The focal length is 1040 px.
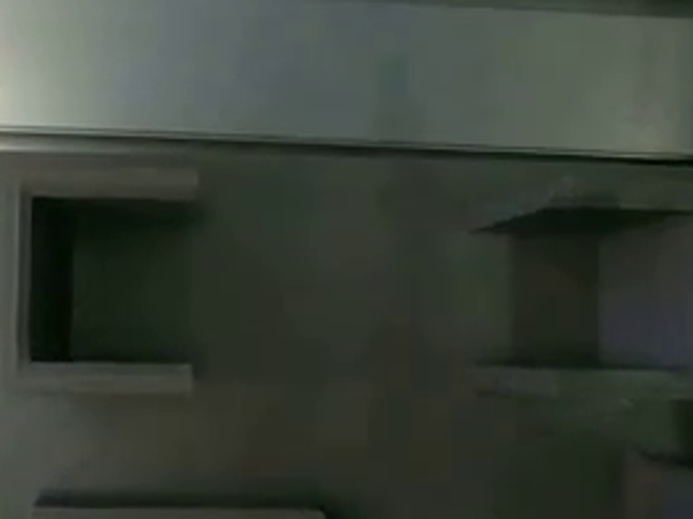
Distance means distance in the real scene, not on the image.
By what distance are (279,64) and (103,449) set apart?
0.089 meters

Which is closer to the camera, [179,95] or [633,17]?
[179,95]

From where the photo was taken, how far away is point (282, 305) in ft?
0.706

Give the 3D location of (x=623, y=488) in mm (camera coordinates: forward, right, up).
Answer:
(229, 57, -49)

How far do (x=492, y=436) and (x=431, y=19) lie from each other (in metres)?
0.089

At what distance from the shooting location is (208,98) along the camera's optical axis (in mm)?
221

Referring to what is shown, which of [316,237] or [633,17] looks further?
[633,17]

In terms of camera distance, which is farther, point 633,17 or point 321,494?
point 633,17

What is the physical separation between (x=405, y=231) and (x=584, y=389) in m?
0.052

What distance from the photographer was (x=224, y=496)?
21.0cm

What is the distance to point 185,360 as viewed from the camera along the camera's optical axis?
0.690 feet

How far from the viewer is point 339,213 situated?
8.63 inches

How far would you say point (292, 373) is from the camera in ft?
0.705

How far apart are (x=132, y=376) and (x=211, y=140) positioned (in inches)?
2.69

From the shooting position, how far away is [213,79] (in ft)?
0.726

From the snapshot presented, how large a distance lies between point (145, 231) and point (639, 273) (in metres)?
0.097

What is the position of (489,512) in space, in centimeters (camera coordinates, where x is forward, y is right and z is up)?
(22.2, 2.9, -5.3)

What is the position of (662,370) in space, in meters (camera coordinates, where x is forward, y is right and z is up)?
(0.196, 0.055, -0.020)

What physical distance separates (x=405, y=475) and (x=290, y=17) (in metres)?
0.100

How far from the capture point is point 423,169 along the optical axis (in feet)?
0.733

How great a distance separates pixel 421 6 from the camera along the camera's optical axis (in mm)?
232
